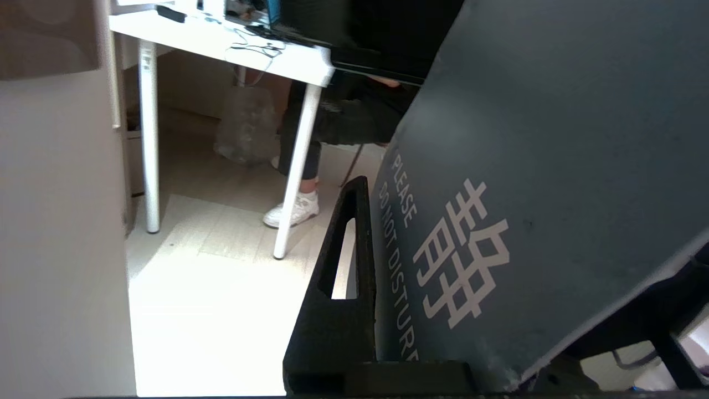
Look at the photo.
* **the point at (x=184, y=300) compared to the point at (x=510, y=265), nearer:** the point at (x=510, y=265)
* **the point at (x=231, y=203) or the point at (x=481, y=277) in front:** the point at (x=481, y=277)
* **depth to the point at (x=511, y=179):** 77 mm
* **closer to camera (the point at (x=314, y=182) vs the point at (x=72, y=230)):** the point at (x=72, y=230)
* **est. distance the point at (x=314, y=182) to the point at (x=511, y=179):** 1455 mm
